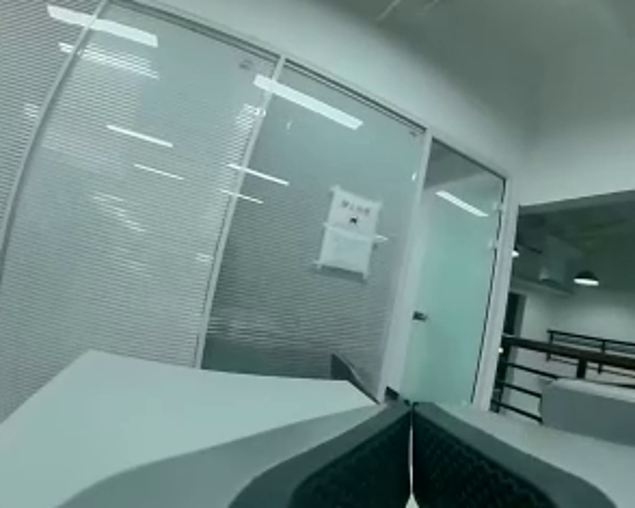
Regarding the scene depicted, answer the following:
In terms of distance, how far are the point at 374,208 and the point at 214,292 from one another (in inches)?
42.23

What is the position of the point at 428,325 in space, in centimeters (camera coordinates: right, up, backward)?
(104.6, -69.9, -296.3)

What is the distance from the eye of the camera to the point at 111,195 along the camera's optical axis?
1.57 m

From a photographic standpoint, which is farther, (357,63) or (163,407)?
(357,63)

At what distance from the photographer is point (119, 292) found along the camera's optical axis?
158.1 centimetres

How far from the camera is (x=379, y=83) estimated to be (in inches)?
81.95

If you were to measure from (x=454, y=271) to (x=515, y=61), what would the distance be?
7.268 feet

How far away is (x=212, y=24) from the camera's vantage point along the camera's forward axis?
5.509 ft

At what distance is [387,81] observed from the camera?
2.10 metres

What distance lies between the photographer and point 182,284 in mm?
1684

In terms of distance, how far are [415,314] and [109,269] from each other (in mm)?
2596

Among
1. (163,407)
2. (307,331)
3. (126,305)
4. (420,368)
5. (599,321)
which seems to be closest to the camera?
(163,407)

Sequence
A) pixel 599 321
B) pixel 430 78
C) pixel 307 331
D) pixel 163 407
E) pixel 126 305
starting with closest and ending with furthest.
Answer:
1. pixel 163 407
2. pixel 126 305
3. pixel 307 331
4. pixel 430 78
5. pixel 599 321

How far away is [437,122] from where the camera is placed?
2246 mm

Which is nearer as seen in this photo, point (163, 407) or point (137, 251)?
point (163, 407)

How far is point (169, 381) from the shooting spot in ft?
3.39

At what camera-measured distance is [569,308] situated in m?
5.97

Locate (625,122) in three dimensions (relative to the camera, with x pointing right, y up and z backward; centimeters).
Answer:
(223.3, 102.7, -163.0)

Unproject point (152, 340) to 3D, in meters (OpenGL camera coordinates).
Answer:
(-0.845, -0.427, -1.627)

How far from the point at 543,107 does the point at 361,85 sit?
191.4cm

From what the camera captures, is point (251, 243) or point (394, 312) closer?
point (251, 243)

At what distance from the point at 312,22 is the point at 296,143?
87.1cm

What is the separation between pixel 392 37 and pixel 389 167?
3.366ft
